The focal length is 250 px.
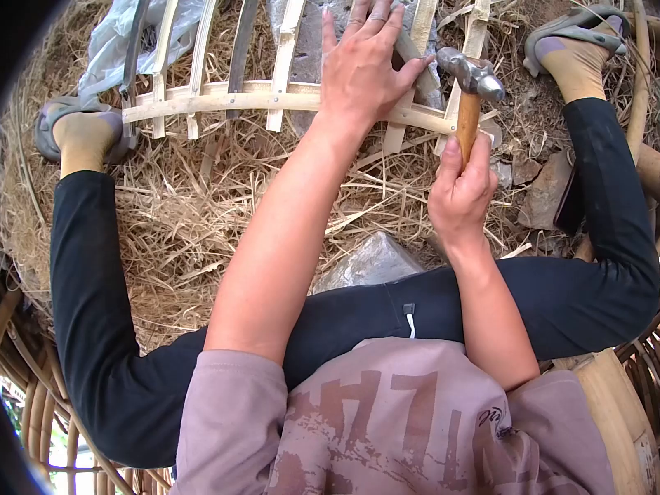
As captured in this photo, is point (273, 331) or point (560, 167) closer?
point (273, 331)

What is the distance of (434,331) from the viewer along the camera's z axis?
313mm

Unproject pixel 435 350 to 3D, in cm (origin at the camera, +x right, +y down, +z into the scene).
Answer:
(9.9, 9.9, 21.3)

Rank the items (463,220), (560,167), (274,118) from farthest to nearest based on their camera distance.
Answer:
1. (560,167)
2. (274,118)
3. (463,220)

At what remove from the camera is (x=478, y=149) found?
194mm

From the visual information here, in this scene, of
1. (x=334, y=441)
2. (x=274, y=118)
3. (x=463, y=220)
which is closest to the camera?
(x=334, y=441)

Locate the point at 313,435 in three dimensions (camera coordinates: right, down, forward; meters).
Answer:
(-0.016, 0.134, 0.145)

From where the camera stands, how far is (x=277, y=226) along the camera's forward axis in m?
0.209

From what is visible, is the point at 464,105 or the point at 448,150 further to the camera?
the point at 448,150

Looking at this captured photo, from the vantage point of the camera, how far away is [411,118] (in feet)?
0.899

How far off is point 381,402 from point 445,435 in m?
0.064

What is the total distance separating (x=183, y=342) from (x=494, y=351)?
0.358m

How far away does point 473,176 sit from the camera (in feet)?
0.672

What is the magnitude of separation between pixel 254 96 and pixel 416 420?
35.7 centimetres

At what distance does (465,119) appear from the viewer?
0.177m

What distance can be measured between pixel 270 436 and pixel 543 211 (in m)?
0.556

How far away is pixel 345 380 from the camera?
0.194 metres

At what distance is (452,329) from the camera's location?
1.020 feet

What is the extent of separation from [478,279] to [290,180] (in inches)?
8.81

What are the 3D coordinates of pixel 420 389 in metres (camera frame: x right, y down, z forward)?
(0.074, 0.121, 0.181)

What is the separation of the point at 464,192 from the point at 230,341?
249mm

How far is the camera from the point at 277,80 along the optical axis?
245 mm

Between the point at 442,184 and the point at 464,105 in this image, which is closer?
the point at 464,105
